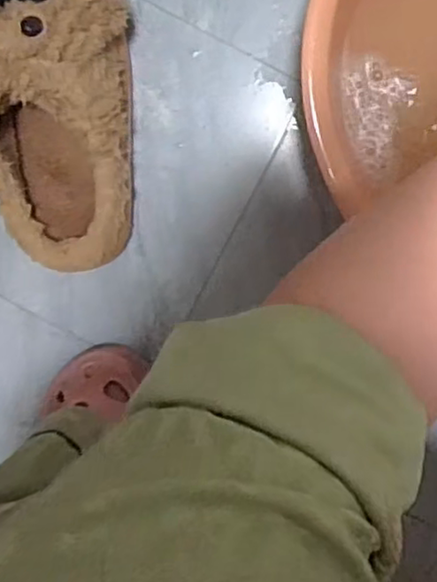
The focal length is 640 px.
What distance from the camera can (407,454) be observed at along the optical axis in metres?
0.242

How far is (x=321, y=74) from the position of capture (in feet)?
1.389

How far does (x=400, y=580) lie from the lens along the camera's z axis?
623mm

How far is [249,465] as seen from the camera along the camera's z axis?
20.6 cm

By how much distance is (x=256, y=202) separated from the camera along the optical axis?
58.6 cm

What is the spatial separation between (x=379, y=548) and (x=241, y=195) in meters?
0.396

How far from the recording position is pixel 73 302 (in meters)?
0.621

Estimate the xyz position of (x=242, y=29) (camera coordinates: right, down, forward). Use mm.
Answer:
(21, -237, 553)

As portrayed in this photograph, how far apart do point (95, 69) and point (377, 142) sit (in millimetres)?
233

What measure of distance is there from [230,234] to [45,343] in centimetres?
19.5

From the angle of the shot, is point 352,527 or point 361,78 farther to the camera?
point 361,78

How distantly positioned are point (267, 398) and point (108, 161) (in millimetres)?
339

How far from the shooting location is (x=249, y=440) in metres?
0.216

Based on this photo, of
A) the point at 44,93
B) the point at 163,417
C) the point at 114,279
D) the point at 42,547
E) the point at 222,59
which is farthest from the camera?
the point at 114,279

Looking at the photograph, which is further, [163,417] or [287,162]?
[287,162]

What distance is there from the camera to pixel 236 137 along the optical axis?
0.577m

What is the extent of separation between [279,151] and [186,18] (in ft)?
0.490

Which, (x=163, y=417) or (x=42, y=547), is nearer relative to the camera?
(x=42, y=547)

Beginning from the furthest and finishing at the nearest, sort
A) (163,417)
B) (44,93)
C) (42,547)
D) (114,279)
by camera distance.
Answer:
(114,279) > (44,93) > (163,417) > (42,547)

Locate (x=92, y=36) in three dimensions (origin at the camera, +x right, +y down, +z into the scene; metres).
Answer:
(-0.096, -0.192, 0.469)

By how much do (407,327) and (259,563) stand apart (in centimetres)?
10.5

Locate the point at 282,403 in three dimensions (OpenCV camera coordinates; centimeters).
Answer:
(2.2, 3.6, 22.7)

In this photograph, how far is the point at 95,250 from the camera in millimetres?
557
